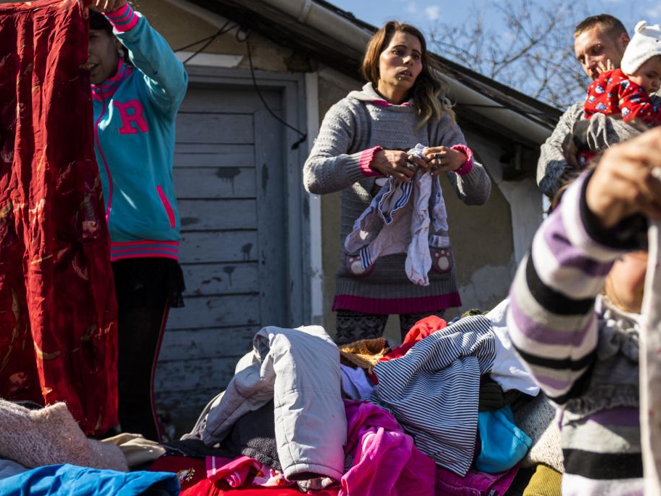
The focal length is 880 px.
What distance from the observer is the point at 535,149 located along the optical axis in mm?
6142

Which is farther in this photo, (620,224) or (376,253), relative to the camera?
(376,253)

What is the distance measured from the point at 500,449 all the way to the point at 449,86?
306cm

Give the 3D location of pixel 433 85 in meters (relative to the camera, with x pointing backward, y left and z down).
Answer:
(-4.05, -0.48, -0.75)

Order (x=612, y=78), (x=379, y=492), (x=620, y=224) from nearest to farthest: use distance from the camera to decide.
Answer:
(x=620, y=224) → (x=379, y=492) → (x=612, y=78)

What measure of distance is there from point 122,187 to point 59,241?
1.28 feet

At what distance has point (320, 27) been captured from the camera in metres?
5.60

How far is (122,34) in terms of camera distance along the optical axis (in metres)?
3.28

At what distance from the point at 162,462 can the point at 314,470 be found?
0.63 m

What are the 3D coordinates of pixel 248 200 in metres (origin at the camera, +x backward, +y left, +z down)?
(-6.28, 0.57, -0.33)

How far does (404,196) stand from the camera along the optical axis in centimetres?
377

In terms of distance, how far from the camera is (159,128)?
3.53m

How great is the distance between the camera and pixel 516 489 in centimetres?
303

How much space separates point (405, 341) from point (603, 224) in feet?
7.56

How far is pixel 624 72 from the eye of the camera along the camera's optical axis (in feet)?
11.0

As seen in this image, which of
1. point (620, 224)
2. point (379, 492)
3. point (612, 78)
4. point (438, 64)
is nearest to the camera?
point (620, 224)

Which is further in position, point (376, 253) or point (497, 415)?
point (376, 253)

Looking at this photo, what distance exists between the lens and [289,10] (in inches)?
218

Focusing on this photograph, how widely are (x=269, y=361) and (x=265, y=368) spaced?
1.1 inches

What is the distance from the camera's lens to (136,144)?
3471 mm

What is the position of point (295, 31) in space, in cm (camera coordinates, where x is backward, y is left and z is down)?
(-578, 22, -141)

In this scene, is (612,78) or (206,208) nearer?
(612,78)

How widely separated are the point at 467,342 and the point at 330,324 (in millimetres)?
2890
